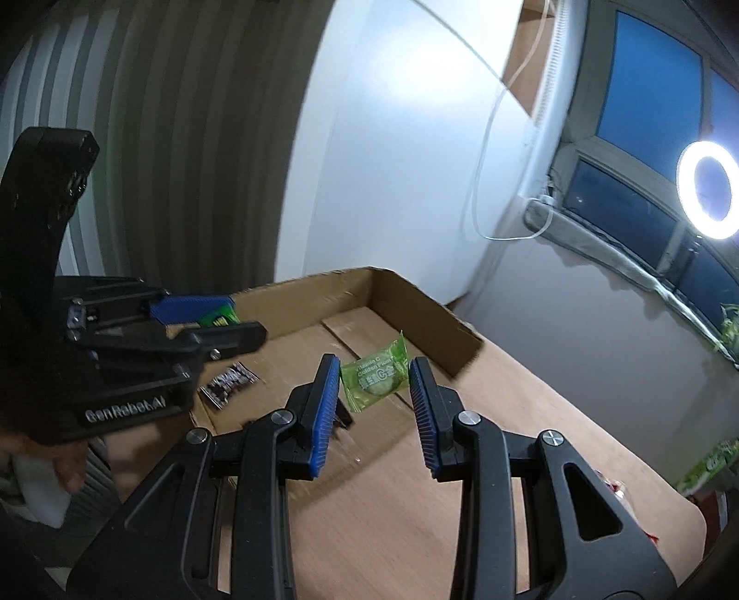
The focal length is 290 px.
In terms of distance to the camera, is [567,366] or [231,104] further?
[567,366]

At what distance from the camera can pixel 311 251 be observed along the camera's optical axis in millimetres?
287

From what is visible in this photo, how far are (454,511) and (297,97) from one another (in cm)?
34.8

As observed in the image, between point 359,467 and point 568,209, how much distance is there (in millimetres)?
1481

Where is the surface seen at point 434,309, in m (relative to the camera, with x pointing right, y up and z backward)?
(0.069, -0.018, -0.305)

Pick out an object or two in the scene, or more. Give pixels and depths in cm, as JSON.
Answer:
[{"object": "light green candy packet", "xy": [377, 375], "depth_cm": 12.3}, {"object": "brown table", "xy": [539, 408], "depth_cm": 28.7}]

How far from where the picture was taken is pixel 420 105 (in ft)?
0.892

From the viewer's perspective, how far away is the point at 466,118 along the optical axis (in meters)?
0.343

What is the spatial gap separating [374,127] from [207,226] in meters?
0.227

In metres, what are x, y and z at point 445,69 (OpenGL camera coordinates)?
(0.090, 0.271, -0.259)

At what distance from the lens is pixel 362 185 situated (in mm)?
286

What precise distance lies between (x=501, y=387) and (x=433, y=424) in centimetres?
27.9

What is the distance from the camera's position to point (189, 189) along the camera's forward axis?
26.2cm

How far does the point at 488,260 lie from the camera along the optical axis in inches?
29.09

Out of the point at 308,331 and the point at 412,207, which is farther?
the point at 412,207

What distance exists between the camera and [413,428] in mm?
234

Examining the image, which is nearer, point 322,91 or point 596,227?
point 322,91

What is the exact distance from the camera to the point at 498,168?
1.648ft
